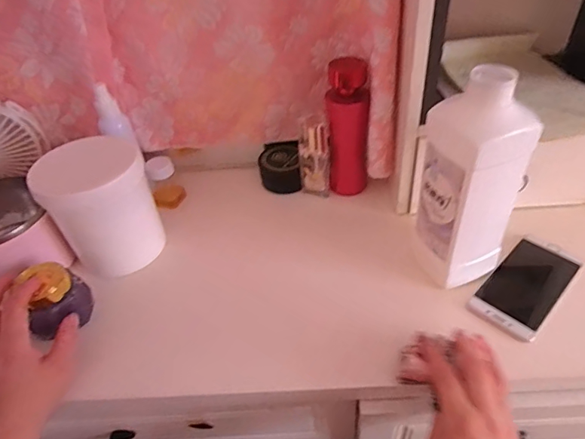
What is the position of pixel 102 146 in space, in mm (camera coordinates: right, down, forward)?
(-216, -83, 498)

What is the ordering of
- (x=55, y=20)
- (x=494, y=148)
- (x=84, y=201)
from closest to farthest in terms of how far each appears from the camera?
(x=494, y=148) → (x=84, y=201) → (x=55, y=20)

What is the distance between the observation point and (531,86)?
477mm

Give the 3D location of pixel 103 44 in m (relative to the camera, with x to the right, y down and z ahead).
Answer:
(-0.231, -0.215, 0.535)

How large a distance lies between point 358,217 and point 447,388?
27.2cm

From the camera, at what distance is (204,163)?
2.211 feet

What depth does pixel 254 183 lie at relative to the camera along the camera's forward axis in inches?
25.46

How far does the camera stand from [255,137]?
63.9cm

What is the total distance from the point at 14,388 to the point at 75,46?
1.267ft

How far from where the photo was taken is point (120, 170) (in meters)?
0.463

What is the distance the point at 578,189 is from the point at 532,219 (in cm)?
7.1

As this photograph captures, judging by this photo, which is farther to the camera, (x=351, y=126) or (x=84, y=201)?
(x=351, y=126)

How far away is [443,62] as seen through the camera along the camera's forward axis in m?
0.520

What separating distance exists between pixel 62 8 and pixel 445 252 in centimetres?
50.1

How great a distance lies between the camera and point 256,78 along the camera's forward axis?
22.84 inches

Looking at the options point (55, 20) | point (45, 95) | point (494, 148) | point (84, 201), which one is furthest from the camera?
point (45, 95)

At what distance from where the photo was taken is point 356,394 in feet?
1.390

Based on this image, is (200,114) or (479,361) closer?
(479,361)

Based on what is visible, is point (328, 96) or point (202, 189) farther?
point (202, 189)

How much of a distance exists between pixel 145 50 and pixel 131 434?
461 millimetres

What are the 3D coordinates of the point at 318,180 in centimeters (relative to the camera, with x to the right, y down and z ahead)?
(3.8, -5.6, 61.4)

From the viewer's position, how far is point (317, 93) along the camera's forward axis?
1.961 feet

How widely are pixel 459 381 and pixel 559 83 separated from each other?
14.15 inches
